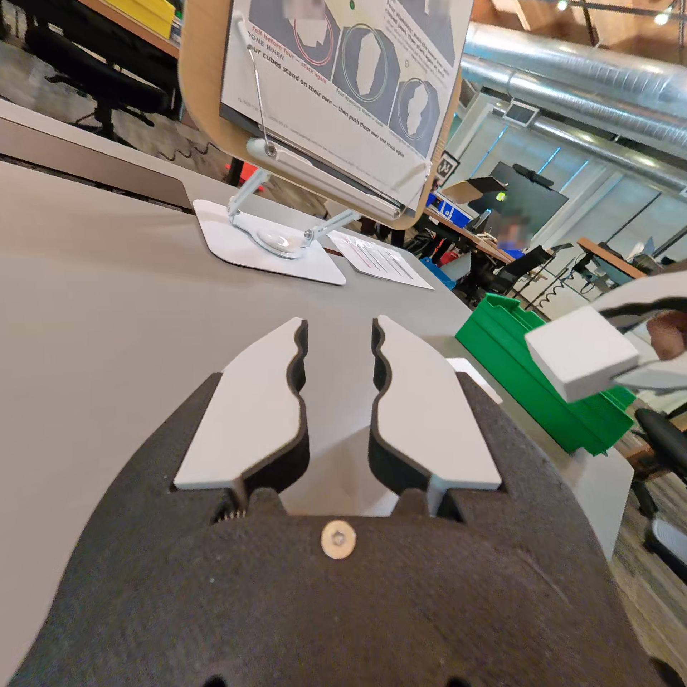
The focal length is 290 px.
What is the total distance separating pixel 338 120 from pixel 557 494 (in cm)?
37.6

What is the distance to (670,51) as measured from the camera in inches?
136.81

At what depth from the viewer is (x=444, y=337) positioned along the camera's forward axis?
55.5 cm

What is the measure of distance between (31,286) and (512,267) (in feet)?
12.263

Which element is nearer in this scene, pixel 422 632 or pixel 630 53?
pixel 422 632

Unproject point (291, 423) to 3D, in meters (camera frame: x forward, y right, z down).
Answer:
(0.076, -0.014, 0.021)

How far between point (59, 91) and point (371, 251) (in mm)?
3121

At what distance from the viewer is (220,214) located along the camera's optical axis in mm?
437

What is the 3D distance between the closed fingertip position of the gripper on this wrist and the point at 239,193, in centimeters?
34.0

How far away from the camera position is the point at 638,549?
5.665 ft

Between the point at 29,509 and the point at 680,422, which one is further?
the point at 680,422

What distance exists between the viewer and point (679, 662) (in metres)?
1.248

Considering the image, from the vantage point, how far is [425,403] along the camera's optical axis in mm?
82

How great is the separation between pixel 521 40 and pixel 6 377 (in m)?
6.698

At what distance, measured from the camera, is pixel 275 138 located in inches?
11.27

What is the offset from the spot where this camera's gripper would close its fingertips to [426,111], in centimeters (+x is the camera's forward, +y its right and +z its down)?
(23.6, 11.0, -29.6)

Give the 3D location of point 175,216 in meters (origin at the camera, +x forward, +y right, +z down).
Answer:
(0.376, -0.220, -0.166)

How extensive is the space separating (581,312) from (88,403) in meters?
0.348

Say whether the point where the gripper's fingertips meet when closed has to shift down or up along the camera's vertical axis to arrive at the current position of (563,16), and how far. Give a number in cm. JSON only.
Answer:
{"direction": "up", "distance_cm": 459.6}

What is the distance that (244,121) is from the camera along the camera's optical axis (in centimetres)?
26.4

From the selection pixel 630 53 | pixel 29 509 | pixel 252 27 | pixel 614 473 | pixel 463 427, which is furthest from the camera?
pixel 630 53

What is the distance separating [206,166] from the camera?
2629mm

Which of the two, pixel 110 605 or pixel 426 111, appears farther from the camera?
pixel 426 111

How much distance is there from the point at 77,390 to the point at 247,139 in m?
0.257

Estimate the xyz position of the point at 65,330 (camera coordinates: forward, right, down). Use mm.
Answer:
(199, -192, -9)

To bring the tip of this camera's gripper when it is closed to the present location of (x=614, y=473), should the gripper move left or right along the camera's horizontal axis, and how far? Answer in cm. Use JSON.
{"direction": "right", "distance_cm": 46.5}

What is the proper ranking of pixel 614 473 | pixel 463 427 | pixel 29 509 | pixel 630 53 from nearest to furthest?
pixel 463 427, pixel 29 509, pixel 614 473, pixel 630 53
